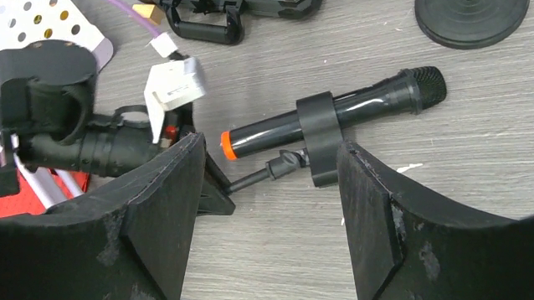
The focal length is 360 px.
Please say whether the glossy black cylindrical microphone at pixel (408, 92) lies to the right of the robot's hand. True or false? true
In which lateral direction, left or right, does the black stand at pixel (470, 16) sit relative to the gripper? From what I can see, right.
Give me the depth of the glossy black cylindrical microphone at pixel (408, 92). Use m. Maybe 0.362 m.
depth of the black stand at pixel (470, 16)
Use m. 0.388 m from the camera.
